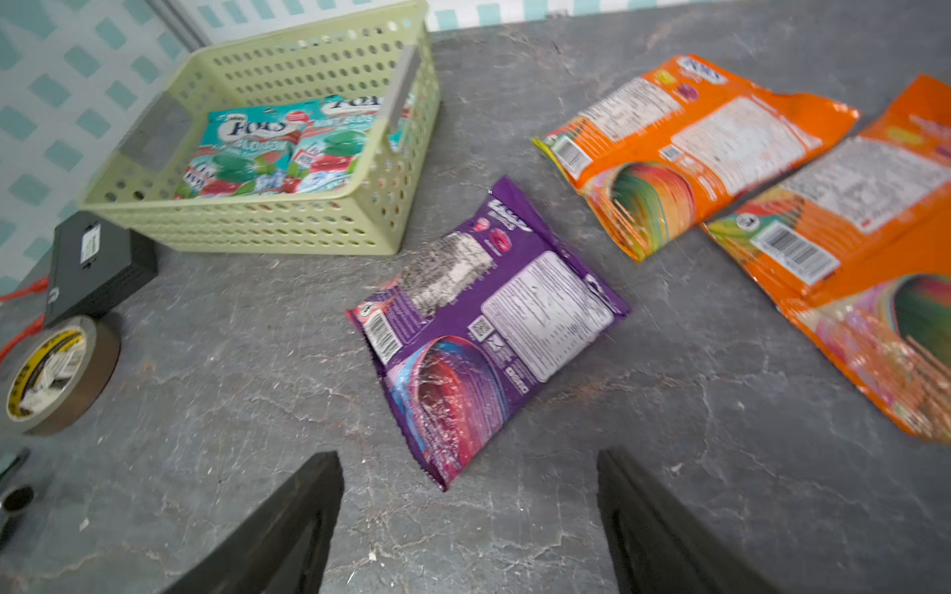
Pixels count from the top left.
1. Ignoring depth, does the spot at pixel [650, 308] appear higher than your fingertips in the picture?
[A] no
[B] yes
[B] yes
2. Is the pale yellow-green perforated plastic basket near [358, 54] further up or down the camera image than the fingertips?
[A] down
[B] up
[B] up
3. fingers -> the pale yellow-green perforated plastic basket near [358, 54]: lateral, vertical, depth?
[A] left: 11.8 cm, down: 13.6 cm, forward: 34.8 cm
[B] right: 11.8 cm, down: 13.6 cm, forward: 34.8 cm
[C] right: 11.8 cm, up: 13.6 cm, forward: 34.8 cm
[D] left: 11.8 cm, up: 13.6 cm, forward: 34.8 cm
[D] left: 11.8 cm, up: 13.6 cm, forward: 34.8 cm
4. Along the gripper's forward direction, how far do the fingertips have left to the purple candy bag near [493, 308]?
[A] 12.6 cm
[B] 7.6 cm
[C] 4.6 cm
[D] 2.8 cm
[A] 12.6 cm
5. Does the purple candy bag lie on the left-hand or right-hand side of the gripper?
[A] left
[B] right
[B] right
